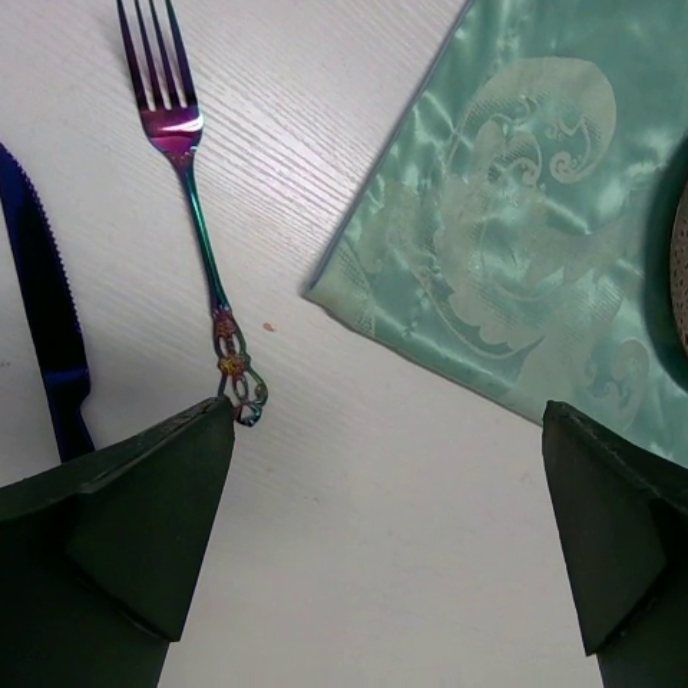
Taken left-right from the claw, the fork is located 10.3 cm left.
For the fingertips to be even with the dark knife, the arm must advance 9.1 cm.
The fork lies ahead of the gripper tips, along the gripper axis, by 16.2 cm.
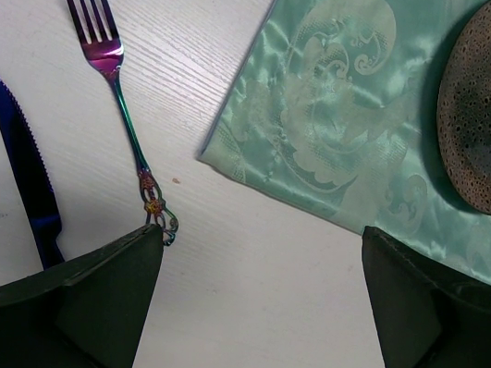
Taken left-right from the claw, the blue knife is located 16.3 cm left.
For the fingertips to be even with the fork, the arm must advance 15.5 cm.
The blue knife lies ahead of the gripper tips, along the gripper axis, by 8.3 cm.
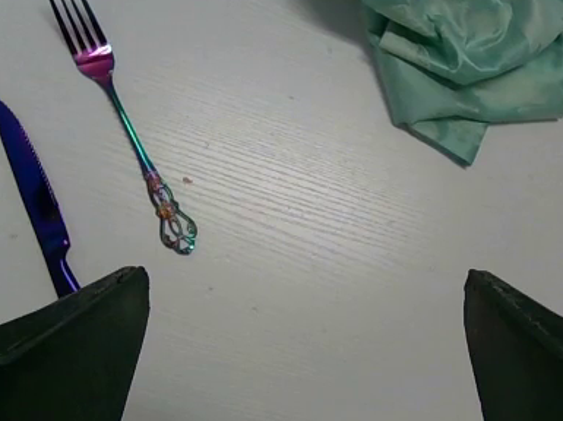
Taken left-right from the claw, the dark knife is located 19.2 cm left.
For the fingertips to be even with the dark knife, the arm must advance 17.8 cm.
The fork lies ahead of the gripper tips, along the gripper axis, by 26.3 cm.
